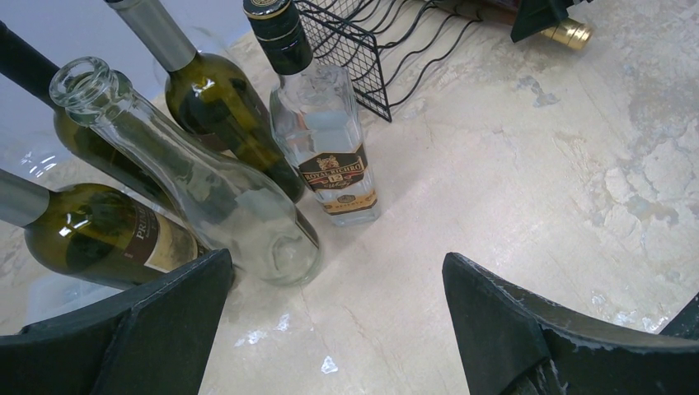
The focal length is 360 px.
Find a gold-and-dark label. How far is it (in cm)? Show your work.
Pixel: (333, 170)
Endpoints: (303, 177), (367, 164)
Size in pixels = sqrt((367 - 303)**2 + (177 - 164)**2) = 65 px
Real size ~ 5.8 cm
Distance from the camera = focal length * real size / size in pixels = 360 * 5.8 / 65 = 32.1 cm
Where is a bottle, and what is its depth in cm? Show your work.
Pixel: (316, 127)
Endpoints: (271, 118), (354, 99)
Size in pixels = sqrt((354 - 271)**2 + (118 - 99)**2) = 85 px
Real size ~ 6.5 cm
Distance from the camera = focal length * real size / size in pixels = 360 * 6.5 / 85 = 27.5 cm
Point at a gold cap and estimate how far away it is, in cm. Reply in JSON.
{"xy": [571, 33], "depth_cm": 44.2}
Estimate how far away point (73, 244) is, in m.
0.252
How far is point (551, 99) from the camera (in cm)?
45.7
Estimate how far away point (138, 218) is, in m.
0.290
